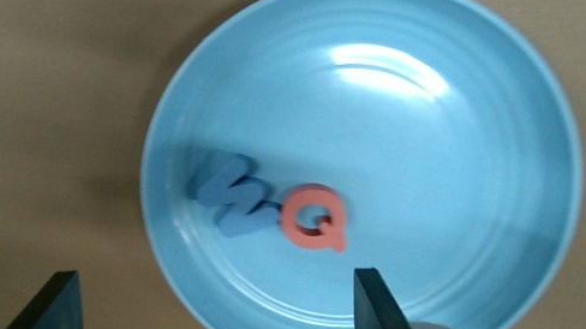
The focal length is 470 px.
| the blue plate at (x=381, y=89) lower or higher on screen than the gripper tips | Higher |
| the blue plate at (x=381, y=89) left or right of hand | Right |
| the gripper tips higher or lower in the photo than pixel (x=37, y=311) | Higher |
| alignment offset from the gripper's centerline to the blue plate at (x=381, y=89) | 7.5 cm to the right and 6.1 cm up |
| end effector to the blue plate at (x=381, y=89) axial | 6.6 cm |
